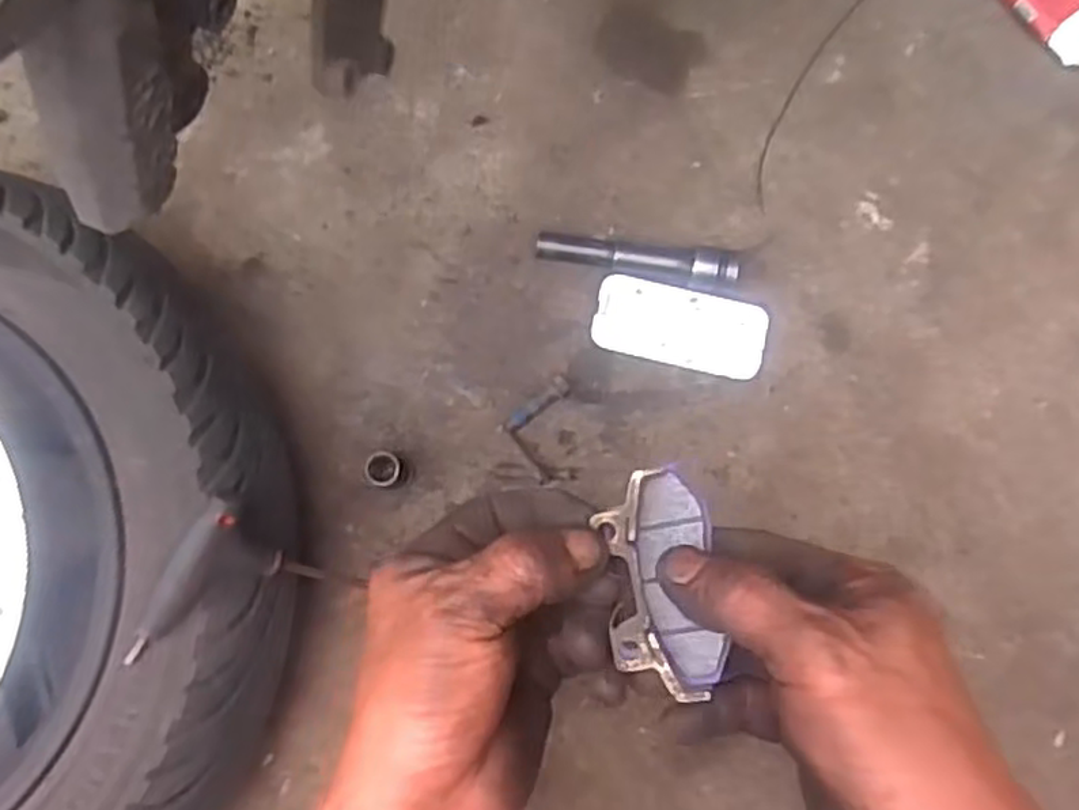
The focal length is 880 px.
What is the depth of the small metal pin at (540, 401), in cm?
46.4
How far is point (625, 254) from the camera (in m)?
0.464
